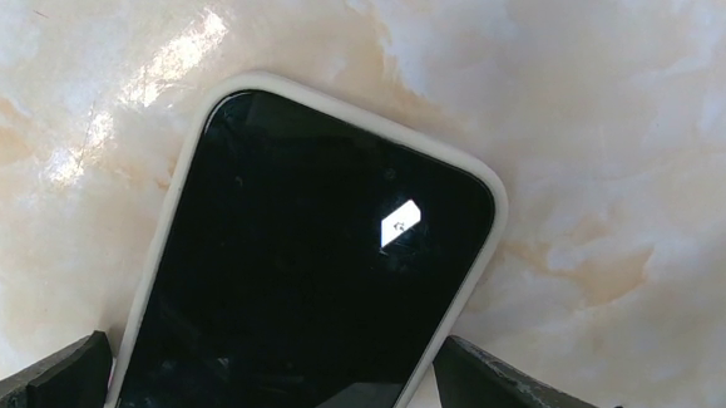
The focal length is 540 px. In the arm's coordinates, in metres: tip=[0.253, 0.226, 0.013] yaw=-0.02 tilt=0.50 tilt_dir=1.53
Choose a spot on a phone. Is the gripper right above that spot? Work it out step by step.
Phone: pixel (332, 219)
Spot straight below the gripper: (273, 347)
Offset right in the image ~ 0.014 m
Offset up in the image ~ 0.038 m
Image right, in the arm's axes = (cos(yaw), sin(yaw)) = (cos(-0.02), sin(-0.02)) = (1.000, -0.020)
Image up, in the arm's axes = (-sin(yaw), cos(yaw)) = (0.020, 1.000)
Move = offset right * image right + offset up * image up = 0.014 * (1.000, -0.020) + 0.038 * (0.020, 1.000) = (0.015, 0.038) m
New position = tip + move = (0.253, 0.226) + (0.015, 0.038) = (0.268, 0.264) m
Length of the move = sqrt(0.015**2 + 0.038**2) = 0.041 m
Lined up (within 0.02 m)? 0.041 >= 0.02, so no
